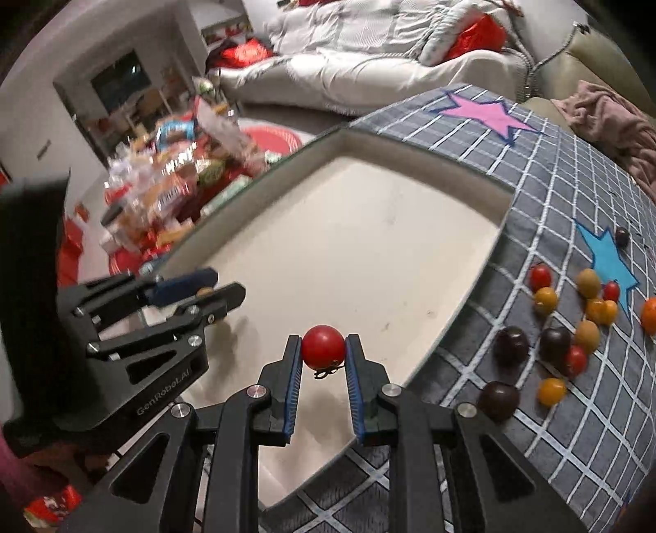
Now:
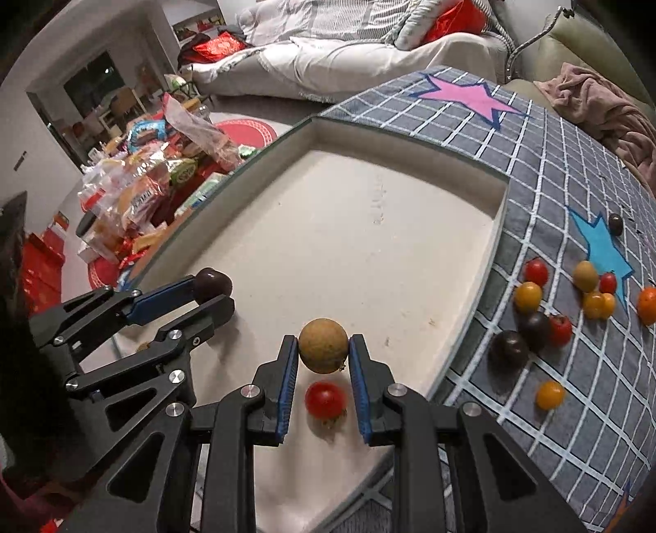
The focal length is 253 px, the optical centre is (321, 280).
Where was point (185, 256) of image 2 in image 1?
[216, 246]
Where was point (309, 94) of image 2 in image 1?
[334, 105]
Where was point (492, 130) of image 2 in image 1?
[507, 146]
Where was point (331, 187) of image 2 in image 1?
[355, 192]
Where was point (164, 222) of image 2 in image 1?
[189, 219]
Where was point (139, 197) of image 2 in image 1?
[166, 194]
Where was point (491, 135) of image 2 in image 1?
[506, 151]
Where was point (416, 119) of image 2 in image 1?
[436, 133]
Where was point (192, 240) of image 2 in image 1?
[223, 232]
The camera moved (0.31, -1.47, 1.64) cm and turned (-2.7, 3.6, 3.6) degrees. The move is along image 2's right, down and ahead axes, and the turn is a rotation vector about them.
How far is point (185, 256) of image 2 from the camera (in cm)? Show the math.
In image 1: (216, 246)
Lens distortion: too large to triangulate
Depth ≈ 19.7 cm
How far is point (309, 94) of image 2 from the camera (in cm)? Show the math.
In image 1: (334, 105)
Lens distortion: too large to triangulate
Depth ≈ 110.8 cm
